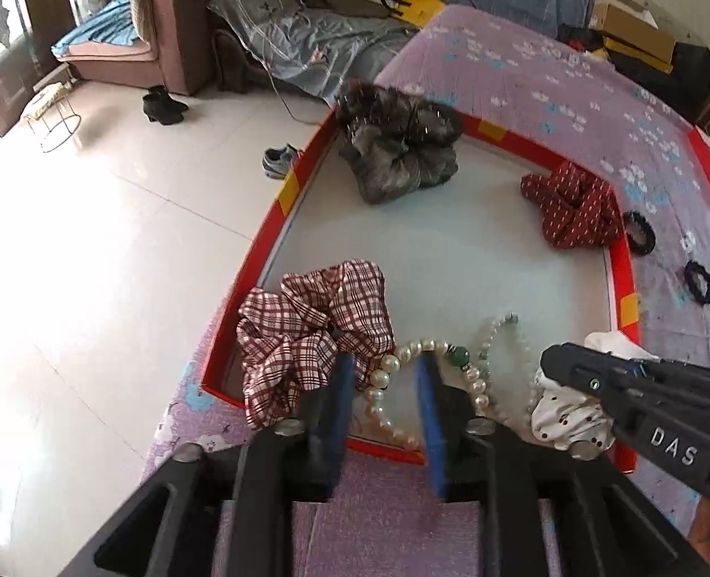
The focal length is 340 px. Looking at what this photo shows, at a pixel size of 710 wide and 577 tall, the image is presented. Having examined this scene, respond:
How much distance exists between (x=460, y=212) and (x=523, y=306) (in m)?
0.082

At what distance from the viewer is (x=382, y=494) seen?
162 mm

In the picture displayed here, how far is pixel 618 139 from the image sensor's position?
343 millimetres

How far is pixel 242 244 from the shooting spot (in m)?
1.109

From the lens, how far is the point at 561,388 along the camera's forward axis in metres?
0.162

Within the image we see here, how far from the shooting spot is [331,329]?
0.167 meters

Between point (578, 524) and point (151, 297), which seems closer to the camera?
point (578, 524)

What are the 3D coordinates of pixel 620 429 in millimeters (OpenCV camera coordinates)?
(87, 49, 82)

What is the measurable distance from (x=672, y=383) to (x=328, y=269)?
0.205m

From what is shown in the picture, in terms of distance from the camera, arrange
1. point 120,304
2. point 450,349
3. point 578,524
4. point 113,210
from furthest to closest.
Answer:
point 113,210
point 120,304
point 450,349
point 578,524

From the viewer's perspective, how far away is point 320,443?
0.076 m

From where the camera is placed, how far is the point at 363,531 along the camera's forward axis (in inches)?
5.94

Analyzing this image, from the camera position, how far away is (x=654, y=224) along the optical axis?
278mm

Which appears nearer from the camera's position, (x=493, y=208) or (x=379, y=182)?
(x=379, y=182)

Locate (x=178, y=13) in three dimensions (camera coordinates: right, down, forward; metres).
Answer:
(-0.819, -1.176, 0.983)

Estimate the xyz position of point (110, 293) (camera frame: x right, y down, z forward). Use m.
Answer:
(-0.885, 0.029, 1.002)

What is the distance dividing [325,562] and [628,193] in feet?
1.478

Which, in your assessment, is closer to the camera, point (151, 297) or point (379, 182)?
point (379, 182)

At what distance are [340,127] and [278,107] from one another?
55.84 inches

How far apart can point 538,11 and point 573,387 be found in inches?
65.42

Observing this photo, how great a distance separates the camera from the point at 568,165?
0.234 meters

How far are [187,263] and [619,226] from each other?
45.73 inches

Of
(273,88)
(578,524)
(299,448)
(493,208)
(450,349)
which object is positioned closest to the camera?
(578,524)
